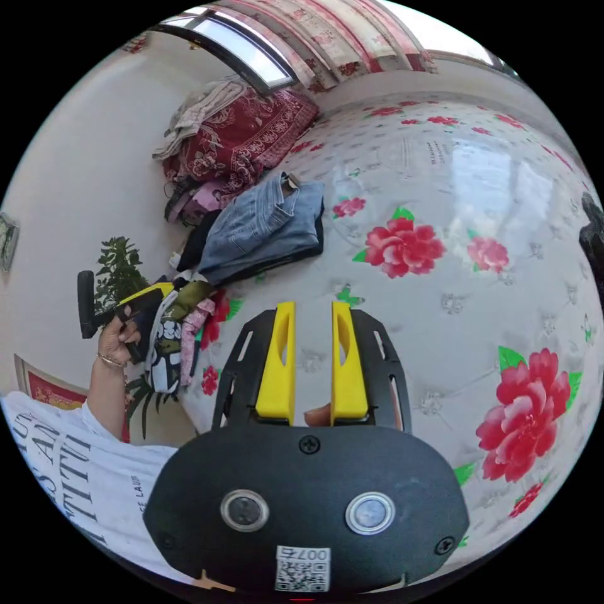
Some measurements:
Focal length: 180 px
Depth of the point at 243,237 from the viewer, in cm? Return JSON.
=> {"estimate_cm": 43.1}
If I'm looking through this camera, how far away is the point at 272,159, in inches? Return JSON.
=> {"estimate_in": 33.9}
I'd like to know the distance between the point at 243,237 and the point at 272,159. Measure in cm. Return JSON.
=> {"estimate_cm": 85.5}
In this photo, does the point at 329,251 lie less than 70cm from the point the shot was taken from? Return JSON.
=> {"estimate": true}
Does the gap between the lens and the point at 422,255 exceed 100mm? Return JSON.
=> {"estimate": true}
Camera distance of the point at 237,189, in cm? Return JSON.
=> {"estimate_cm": 87.1}
